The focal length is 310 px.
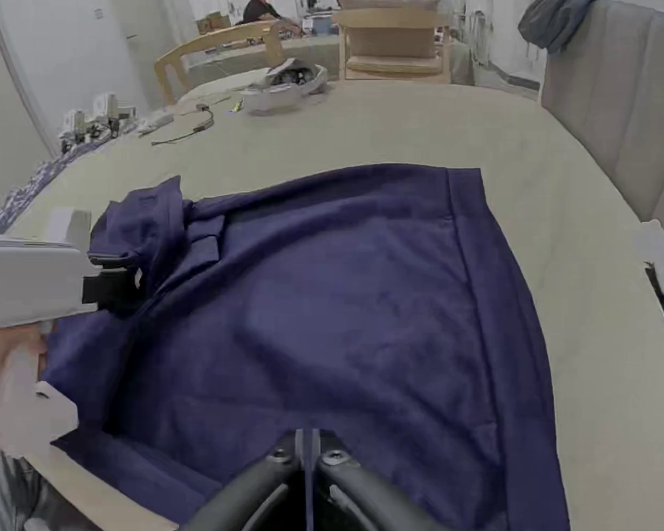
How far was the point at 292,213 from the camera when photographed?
1.204 ft

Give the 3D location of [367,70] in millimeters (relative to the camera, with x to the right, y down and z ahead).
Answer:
(188, -963, 1330)

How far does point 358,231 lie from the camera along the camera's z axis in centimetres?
33.7

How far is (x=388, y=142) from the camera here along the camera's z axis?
0.513m

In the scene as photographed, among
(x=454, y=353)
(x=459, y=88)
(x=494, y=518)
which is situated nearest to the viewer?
(x=494, y=518)

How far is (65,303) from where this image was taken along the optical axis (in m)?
0.184

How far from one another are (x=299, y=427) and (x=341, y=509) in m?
0.154

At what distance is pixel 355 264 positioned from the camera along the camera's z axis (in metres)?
0.309

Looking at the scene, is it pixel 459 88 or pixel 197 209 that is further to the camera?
pixel 459 88

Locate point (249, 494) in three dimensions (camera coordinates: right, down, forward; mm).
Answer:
(-20, 58, 61)

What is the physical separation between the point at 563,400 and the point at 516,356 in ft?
0.202

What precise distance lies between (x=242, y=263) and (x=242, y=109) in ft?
2.092

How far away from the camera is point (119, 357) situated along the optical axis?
234mm

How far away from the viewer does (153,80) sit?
247.7 cm

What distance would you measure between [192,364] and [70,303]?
12.2cm

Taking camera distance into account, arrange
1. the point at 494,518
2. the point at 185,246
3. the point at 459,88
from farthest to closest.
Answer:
the point at 459,88 → the point at 185,246 → the point at 494,518

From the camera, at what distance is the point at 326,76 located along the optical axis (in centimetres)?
78.4

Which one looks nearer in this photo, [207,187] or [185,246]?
[185,246]

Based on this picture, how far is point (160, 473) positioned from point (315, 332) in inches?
6.83

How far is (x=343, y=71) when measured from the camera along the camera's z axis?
54.70 inches

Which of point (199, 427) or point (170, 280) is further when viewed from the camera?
point (170, 280)

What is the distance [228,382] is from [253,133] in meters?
0.537

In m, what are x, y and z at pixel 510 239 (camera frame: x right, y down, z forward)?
(0.211, -0.035, 0.328)
